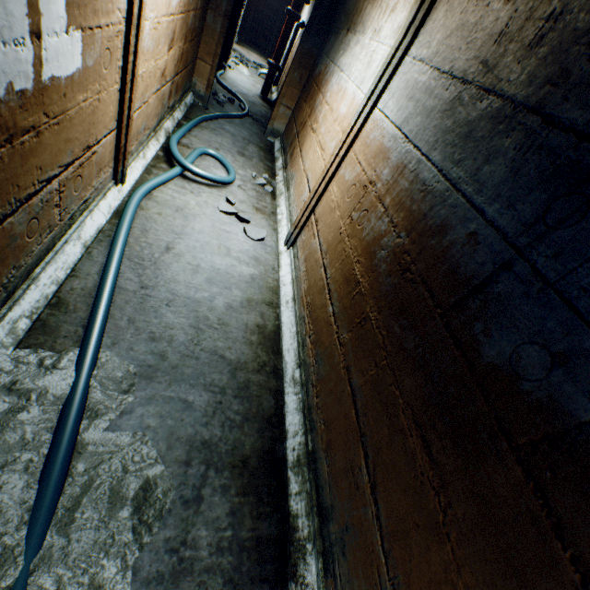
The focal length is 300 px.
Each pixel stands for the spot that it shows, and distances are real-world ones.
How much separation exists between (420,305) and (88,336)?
5.73 ft

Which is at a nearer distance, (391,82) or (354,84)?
(391,82)

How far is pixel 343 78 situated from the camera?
317 cm

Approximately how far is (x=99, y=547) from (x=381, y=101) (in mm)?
2981

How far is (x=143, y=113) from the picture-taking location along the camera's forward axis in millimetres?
2775

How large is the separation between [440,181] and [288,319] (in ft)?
4.97

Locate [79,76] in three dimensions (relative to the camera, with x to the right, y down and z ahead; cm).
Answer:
(-110, -111, 150)

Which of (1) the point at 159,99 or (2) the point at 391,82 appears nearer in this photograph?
(2) the point at 391,82

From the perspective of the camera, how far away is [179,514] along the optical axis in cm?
139

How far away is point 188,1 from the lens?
312 cm

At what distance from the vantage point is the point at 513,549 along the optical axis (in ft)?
2.49

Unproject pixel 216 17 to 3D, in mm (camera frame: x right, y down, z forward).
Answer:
(-1180, -4149, 4418)

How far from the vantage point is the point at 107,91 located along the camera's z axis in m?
1.87

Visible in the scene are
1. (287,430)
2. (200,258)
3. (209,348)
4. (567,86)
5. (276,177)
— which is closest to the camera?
(567,86)

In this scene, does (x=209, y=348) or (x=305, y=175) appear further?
(x=305, y=175)

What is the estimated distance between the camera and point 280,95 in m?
5.13

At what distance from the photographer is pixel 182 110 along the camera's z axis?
14.5 feet

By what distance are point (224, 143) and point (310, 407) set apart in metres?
4.24

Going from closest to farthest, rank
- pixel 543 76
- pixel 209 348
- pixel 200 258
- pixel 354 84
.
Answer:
pixel 543 76 < pixel 209 348 < pixel 200 258 < pixel 354 84

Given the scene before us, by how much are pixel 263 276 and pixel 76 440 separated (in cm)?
185

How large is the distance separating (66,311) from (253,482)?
4.87ft

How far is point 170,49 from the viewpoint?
118 inches

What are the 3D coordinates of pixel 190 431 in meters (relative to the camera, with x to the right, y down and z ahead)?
(-0.58, 0.76, 1.64)
